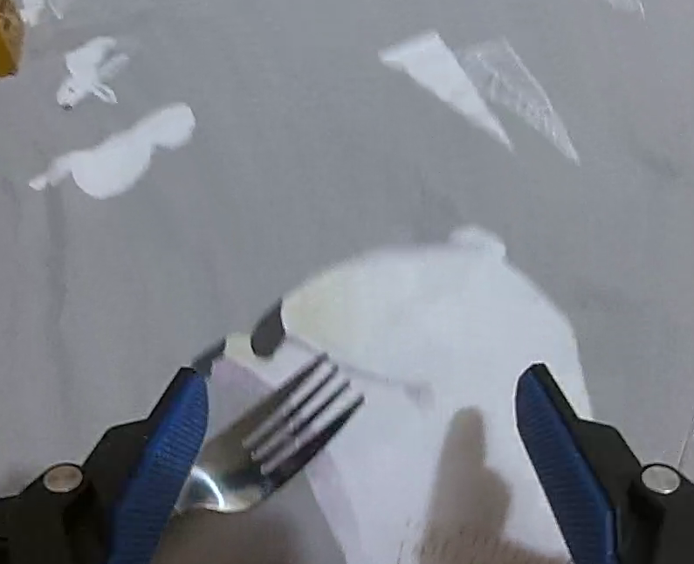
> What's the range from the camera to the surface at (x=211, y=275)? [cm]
17.7 cm
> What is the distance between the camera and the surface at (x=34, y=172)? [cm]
21.0 cm
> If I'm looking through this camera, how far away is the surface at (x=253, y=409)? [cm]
15.1 cm
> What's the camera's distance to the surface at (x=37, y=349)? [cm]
16.3 cm
